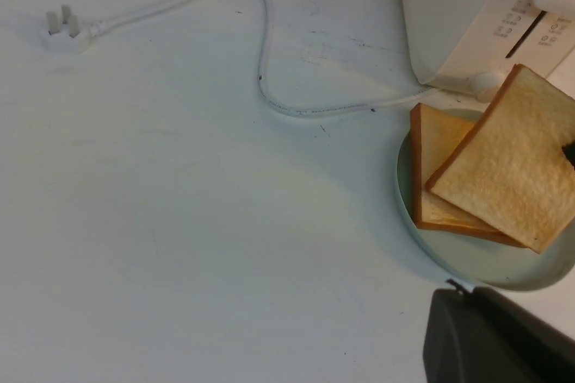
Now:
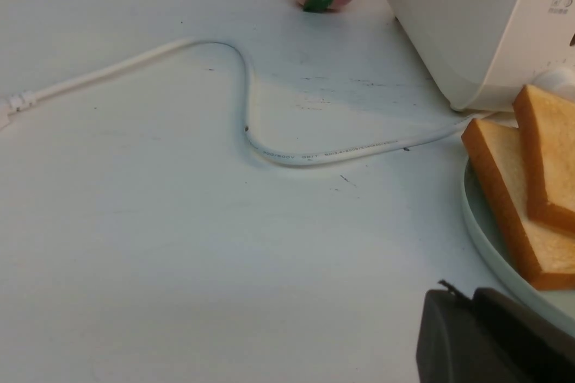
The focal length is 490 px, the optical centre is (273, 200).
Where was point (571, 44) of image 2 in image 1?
[506, 57]
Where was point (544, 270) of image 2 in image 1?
[423, 219]
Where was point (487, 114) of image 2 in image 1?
[438, 89]
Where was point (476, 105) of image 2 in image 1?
[432, 83]
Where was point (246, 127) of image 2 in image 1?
[260, 76]
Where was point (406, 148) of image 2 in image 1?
[372, 109]
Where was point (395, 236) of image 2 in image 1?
[344, 178]
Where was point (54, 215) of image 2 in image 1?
[125, 130]
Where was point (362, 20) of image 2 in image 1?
out of view
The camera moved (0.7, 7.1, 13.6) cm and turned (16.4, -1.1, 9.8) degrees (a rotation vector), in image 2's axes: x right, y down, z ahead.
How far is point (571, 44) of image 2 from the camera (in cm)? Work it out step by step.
In image 1: (506, 57)
Lens distortion: small
With the camera's turn undone = (506, 57) rotated by (-16.4, 1.1, -9.8) degrees = (490, 164)
Disparity in y = 164 − 44 = 120 px
Pixels from centre = 164 − 200 = -36 px
Depth = (focal length × move down − pixels from centre × move ahead) / disparity = (490 × 7.1 − (-36) × 13.6) / 120 = (3479 − (-489.6)) / 120 = 3968.6 / 120 = 33.1 cm
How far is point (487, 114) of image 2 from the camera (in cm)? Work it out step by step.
In image 1: (438, 89)
Lens distortion: small
With the camera's turn undone = (438, 89) rotated by (-16.4, 1.1, -9.8) degrees = (434, 204)
Disparity in y = 204 − 114 = 90 px
Pixels from centre = 204 − 200 = 4 px
Depth = (focal length × move down − pixels from centre × move ahead) / disparity = (490 × 7.1 − 4 × 13.6) / 90 = (3479 − 54.4) / 90 = 3424.6 / 90 = 38.1 cm
